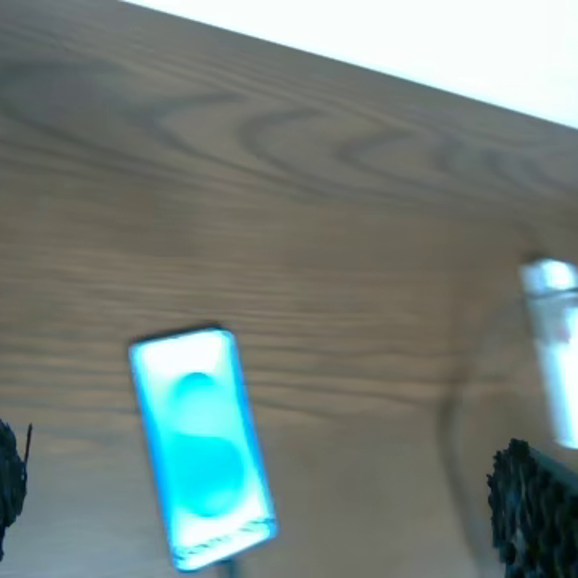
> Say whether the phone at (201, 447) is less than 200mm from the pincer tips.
nope
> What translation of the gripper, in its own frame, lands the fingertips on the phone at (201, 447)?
41mm left, then 188mm down, then 209mm forward
